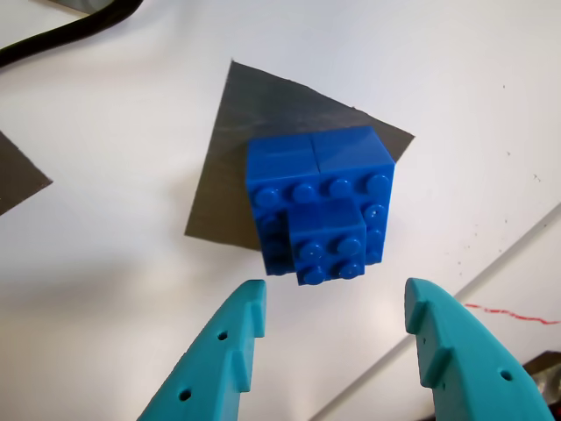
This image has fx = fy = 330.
the white table located at [106, 264] / the shiny blue brick located at [322, 204] distance: 7.4 centimeters
d_depth(the surface at [524, 318], the shiny blue brick located at [322, 204]): 7.3 centimeters
the white table located at [106, 264] depth value: 10.4 centimeters
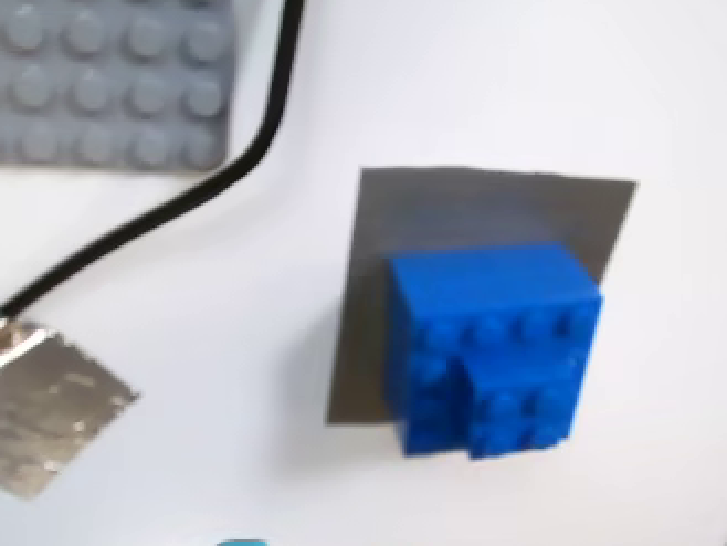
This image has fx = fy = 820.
the surface at [575, 339] / the surface at [586, 387] distance: 3.9 centimeters
d_depth(the surface at [586, 387], the surface at [23, 217]): 4.2 centimeters
the surface at [374, 63] depth value: 12.2 centimeters
